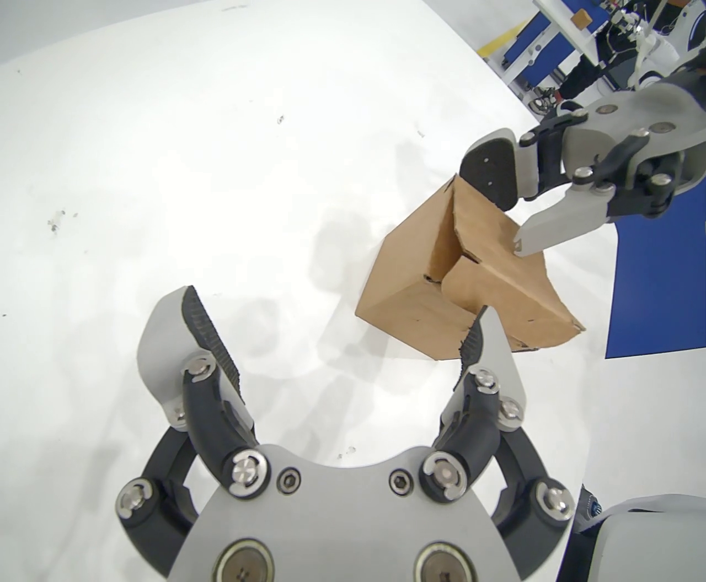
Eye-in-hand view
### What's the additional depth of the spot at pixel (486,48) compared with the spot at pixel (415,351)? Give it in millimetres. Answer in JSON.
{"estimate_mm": 1970}

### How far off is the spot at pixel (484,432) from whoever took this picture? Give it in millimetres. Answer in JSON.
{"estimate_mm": 68}

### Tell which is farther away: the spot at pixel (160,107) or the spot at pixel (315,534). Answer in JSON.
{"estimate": "spot at pixel (160,107)"}

